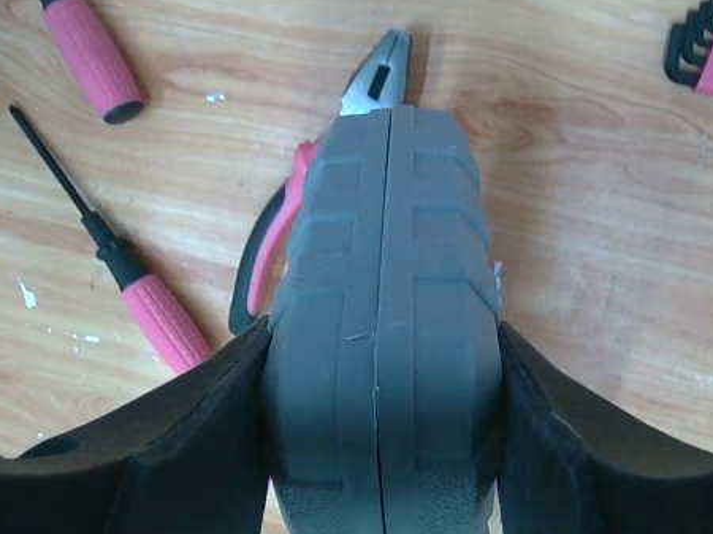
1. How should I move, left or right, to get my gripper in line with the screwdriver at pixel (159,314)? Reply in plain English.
To grasp the screwdriver at pixel (159,314), the jaws have to slide left.
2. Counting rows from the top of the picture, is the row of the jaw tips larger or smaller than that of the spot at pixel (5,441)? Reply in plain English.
The row number is smaller for the jaw tips.
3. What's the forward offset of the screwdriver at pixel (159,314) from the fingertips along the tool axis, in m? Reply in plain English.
The axial distance from the jaws to the screwdriver at pixel (159,314) is 0.090 m.
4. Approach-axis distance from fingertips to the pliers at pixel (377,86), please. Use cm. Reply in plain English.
Depth-wise, along the approach, the pliers at pixel (377,86) lies in front of the fingers by 13.3 cm.
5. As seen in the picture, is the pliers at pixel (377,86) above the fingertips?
Yes.
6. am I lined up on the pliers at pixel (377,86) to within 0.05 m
yes
